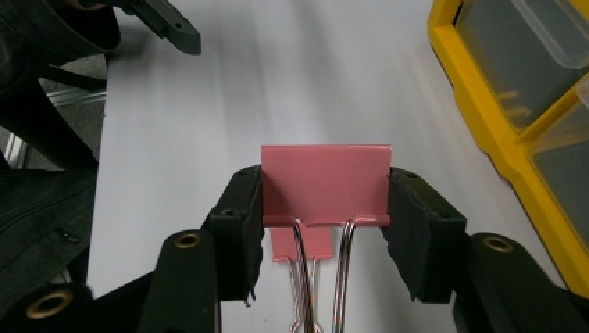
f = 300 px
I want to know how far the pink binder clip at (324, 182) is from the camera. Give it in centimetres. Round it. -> 10 cm from the camera.
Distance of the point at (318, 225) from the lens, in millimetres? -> Looks like 98 mm.
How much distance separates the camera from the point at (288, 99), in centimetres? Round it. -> Depth: 28 cm.
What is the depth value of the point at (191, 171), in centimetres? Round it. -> The point at (191, 171) sits about 26 cm away.
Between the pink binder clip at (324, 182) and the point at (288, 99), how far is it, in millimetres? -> Straight line: 194 mm.
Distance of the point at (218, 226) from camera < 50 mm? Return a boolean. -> false
